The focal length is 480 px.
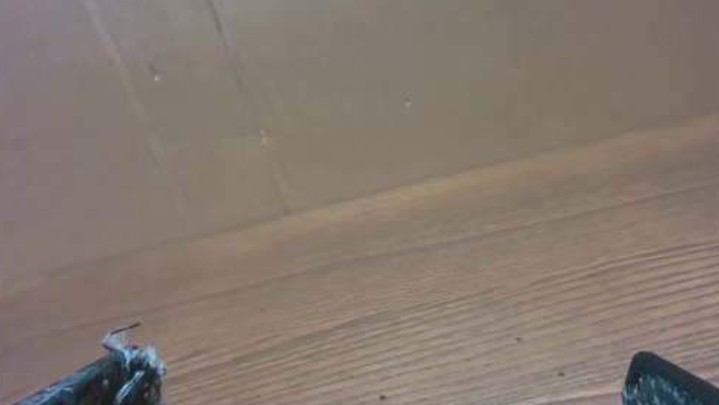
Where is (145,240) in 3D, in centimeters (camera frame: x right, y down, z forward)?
(-30.3, 5.4, 69.9)

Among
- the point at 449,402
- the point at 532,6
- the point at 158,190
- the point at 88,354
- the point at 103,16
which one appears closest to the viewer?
the point at 449,402

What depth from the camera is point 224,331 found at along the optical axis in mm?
458

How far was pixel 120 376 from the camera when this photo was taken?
0.276 ft

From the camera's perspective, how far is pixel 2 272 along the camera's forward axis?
2.416ft

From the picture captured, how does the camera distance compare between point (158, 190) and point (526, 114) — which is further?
point (158, 190)

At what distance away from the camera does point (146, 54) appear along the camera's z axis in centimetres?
59.4

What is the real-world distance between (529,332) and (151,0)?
0.55 meters

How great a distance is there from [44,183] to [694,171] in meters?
0.80

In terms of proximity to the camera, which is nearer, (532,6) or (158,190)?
(532,6)

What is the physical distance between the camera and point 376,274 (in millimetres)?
466

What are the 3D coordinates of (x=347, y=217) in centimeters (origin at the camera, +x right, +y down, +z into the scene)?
(-1.4, 1.8, 60.3)

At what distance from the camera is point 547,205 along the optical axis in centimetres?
48.3

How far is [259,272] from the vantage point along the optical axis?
1.776ft

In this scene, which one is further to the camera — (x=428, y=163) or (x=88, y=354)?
(x=428, y=163)

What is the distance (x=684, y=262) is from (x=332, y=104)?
41.8 centimetres

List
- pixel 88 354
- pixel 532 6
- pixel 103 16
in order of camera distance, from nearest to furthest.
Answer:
pixel 88 354, pixel 532 6, pixel 103 16

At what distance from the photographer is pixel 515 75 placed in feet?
1.87

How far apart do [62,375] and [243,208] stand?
27.9 cm

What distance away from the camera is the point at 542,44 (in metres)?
0.55

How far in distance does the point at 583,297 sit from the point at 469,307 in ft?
0.29

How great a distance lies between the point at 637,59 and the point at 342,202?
0.41 metres

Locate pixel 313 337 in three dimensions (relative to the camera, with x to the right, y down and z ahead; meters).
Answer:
(-0.039, 0.115, 0.410)
